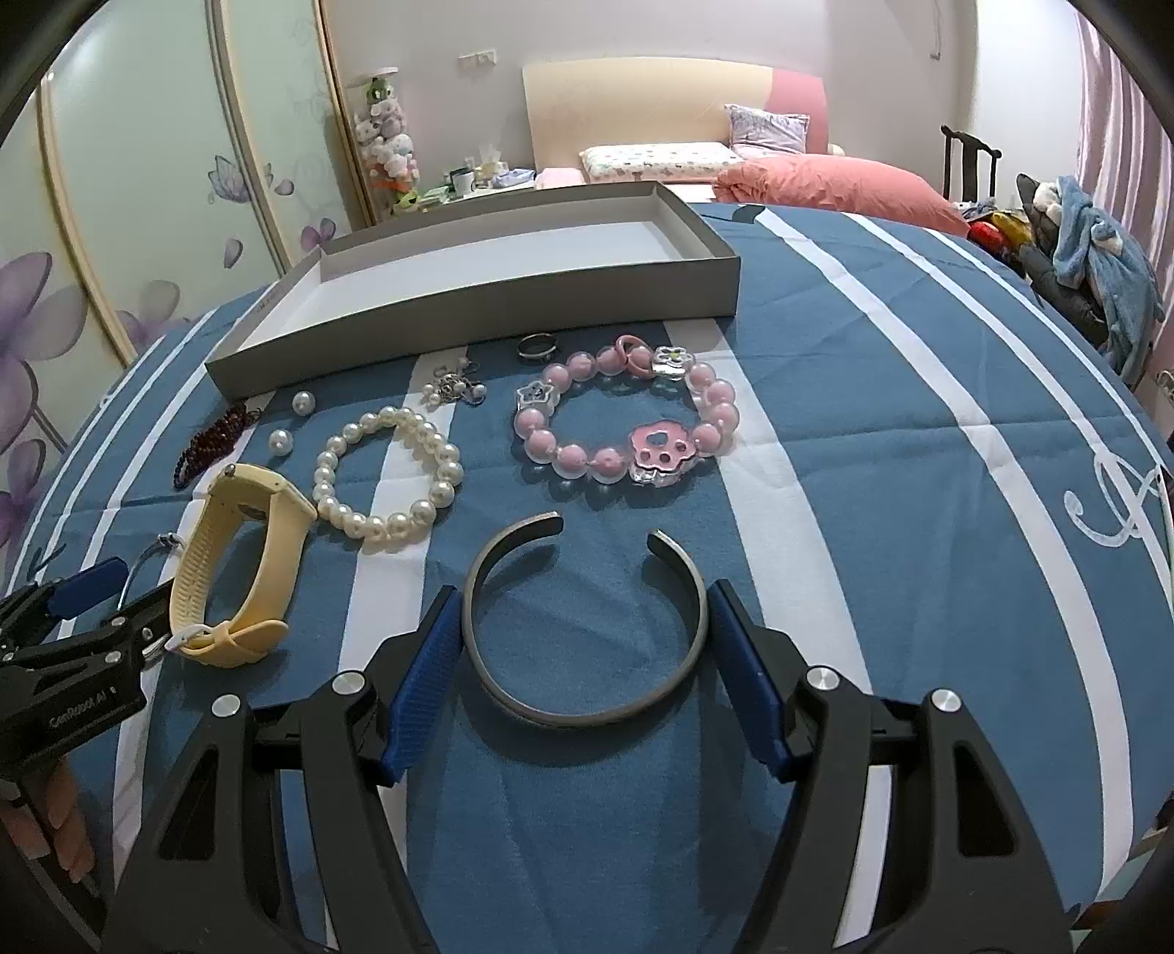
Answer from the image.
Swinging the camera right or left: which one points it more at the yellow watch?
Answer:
left
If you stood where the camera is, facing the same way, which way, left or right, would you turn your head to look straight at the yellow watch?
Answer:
left
